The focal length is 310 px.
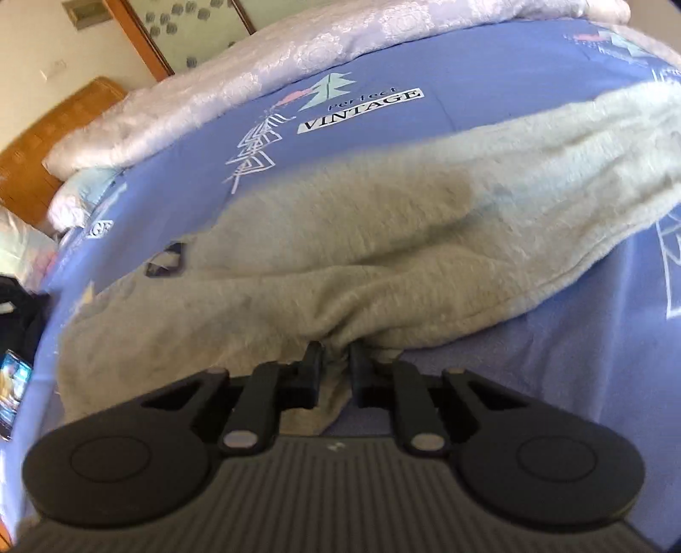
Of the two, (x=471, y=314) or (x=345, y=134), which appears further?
(x=345, y=134)

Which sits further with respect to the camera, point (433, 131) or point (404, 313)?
point (433, 131)

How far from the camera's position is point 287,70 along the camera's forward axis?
0.576 m

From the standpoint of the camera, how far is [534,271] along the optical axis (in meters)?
0.119

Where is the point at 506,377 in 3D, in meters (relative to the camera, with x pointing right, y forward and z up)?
(0.072, 0.114, -0.044)

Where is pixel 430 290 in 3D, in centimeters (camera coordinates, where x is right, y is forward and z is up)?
(4.1, 13.1, -0.8)

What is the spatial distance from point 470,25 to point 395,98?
0.376 m

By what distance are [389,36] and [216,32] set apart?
5.680ft

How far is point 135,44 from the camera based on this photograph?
136.5 centimetres

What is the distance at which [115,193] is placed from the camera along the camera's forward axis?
672 mm

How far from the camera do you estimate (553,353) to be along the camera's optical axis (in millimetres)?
110

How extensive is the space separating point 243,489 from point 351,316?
97 mm

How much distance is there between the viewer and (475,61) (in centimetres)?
34.1

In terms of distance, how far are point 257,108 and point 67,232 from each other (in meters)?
0.735

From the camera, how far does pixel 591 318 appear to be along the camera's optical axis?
0.109 m

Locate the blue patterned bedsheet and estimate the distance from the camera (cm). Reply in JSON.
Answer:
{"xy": [424, 119], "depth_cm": 27.8}

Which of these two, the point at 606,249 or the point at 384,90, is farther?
the point at 384,90

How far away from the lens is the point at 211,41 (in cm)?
156.7
